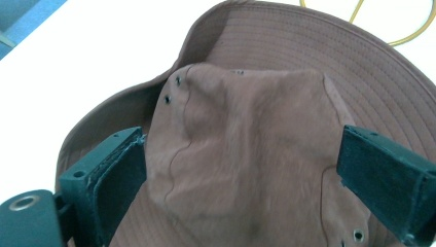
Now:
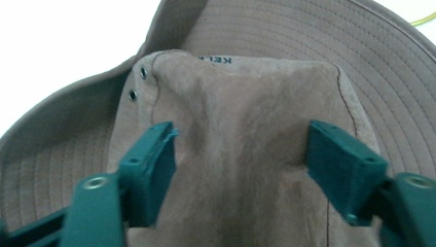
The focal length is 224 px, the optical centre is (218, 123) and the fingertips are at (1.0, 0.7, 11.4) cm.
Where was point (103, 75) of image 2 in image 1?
[143, 85]
